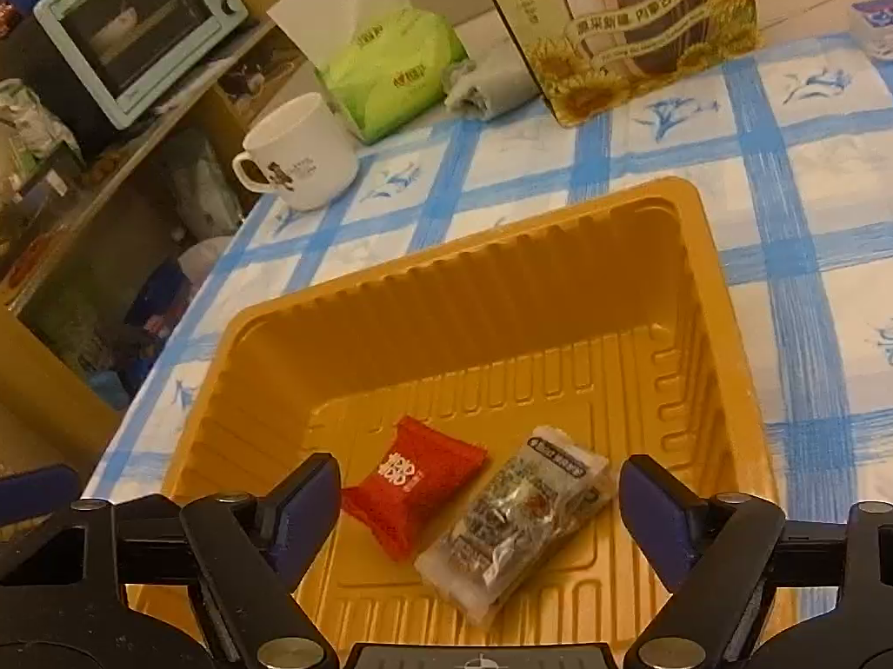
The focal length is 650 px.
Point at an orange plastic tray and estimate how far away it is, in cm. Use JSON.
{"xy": [446, 284], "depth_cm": 33.0}
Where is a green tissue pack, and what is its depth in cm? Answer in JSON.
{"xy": [385, 67], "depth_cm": 59.5}
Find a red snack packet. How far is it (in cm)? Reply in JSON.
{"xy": [411, 480], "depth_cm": 28.4}
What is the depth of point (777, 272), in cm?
31.0
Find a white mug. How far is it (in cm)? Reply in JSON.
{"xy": [298, 154], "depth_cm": 53.4}
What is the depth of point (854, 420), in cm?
23.8
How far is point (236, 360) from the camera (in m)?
0.357
